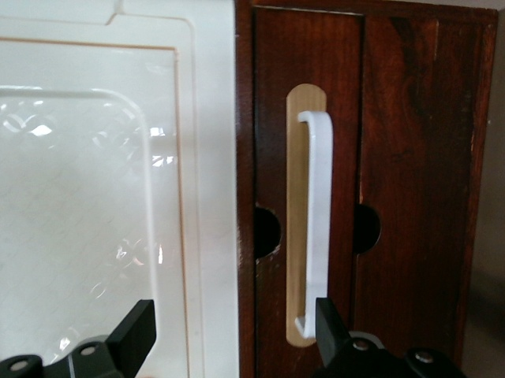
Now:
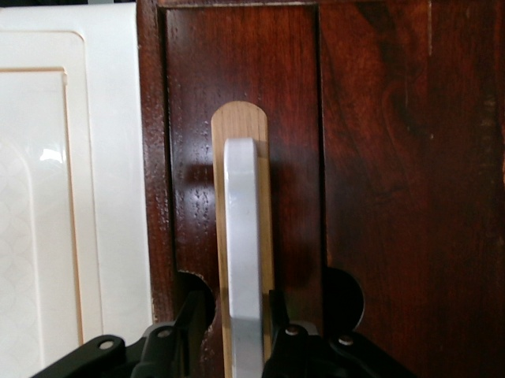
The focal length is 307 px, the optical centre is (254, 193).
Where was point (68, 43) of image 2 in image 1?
[180, 29]
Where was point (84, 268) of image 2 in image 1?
[185, 205]
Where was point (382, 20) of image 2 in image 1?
[406, 32]
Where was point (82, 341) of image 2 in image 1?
[181, 259]
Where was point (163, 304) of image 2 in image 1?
[245, 231]
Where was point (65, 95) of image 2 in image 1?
[176, 70]
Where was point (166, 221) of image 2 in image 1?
[251, 170]
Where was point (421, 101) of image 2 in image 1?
[426, 92]
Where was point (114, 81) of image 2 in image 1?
[215, 61]
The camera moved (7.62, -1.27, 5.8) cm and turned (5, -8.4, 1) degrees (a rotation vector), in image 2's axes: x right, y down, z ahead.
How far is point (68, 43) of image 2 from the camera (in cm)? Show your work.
Same point in image 1: (180, 29)
Lens distortion: small
With the camera's turn undone = (180, 29) rotated by (-5, 8.4, -1) degrees = (226, 66)
Parallax in x = 226 - 68 = 158 px
Pixels from centre = 226 - 254 = -28 px
Depth = (focal length × move right - pixels from centre × move ahead) / parallax = (307 × 7.62 - (-28) × 5.8) / 158 = (2339.34 - (-162.4)) / 158 = 2501.74 / 158 = 15.8 cm
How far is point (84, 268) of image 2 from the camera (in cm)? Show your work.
Same point in image 1: (185, 205)
Lens distortion: small
With the camera's turn undone = (185, 205) rotated by (-5, 8.4, -1) degrees = (231, 232)
Parallax in x = 231 - 84 = 147 px
Pixels from centre = 231 - 254 = -23 px
Depth = (focal length × move right - pixels from centre × move ahead) / parallax = (307 × 7.62 - (-23) × 5.8) / 147 = (2339.34 - (-133.4)) / 147 = 2472.74 / 147 = 16.8 cm
